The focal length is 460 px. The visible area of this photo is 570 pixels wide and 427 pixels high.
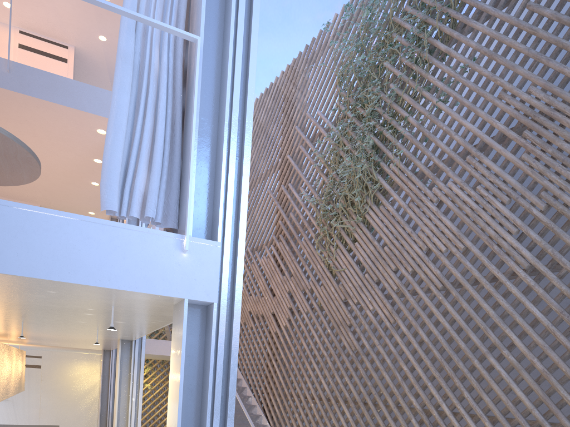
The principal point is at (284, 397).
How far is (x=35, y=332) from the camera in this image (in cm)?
285

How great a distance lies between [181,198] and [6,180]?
90 centimetres

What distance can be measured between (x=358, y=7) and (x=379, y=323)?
2373 millimetres

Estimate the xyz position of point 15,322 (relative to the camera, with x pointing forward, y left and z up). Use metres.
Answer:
(2.22, 1.30, 0.36)

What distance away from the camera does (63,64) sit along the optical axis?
383 centimetres

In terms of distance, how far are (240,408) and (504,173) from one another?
2.94 meters

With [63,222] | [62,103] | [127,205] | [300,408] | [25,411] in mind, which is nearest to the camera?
[63,222]

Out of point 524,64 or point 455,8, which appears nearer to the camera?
point 524,64

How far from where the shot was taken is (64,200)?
13.9 feet

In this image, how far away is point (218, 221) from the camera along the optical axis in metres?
1.24

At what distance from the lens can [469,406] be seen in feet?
8.50

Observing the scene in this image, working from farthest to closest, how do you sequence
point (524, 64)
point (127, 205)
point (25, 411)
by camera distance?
point (25, 411), point (524, 64), point (127, 205)

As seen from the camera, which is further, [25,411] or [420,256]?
[25,411]

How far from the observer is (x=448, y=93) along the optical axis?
2739 millimetres

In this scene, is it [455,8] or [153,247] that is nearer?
[153,247]

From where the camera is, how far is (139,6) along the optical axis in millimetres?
1238

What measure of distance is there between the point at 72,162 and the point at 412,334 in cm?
281

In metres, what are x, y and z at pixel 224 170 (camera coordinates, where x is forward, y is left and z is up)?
(1.24, 0.16, 0.61)

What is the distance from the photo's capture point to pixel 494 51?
249 cm

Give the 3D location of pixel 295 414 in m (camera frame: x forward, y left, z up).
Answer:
(4.03, -0.10, -0.15)

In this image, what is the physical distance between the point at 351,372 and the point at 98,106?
7.69 ft

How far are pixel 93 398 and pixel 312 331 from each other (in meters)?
3.86

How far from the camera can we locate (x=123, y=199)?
4.09 feet
